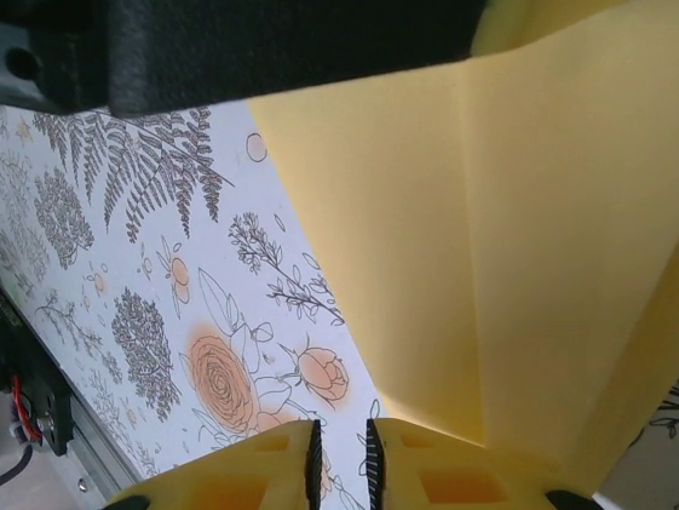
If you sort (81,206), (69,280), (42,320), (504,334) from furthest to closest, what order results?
1. (42,320)
2. (69,280)
3. (81,206)
4. (504,334)

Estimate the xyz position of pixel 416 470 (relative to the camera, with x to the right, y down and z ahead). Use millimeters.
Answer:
(11, 32, 69)

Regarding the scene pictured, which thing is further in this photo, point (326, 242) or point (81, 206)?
point (81, 206)

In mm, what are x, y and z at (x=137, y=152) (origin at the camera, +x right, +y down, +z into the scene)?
(-75, -38, 175)

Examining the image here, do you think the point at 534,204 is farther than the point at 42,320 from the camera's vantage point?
No

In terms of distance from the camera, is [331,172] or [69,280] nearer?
[331,172]

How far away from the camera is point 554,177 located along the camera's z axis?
8.0 centimetres

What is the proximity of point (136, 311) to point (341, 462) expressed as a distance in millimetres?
121

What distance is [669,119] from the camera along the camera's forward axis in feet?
0.222

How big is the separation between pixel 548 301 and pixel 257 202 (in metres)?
0.083

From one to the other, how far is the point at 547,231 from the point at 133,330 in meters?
0.189

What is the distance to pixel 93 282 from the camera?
234mm

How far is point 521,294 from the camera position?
3.46 inches

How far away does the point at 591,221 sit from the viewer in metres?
0.077

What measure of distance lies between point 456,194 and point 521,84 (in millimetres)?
23

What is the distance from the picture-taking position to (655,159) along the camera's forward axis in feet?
0.229

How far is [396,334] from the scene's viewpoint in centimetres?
11.1

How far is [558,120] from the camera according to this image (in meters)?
0.077

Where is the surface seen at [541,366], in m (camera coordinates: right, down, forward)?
(0.038, 0.021, 0.088)

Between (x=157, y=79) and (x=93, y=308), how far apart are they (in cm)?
23.2

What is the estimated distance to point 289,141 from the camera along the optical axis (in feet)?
0.396

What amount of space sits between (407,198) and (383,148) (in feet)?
0.039

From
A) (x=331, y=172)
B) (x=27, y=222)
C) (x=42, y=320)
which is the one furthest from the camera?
(x=42, y=320)
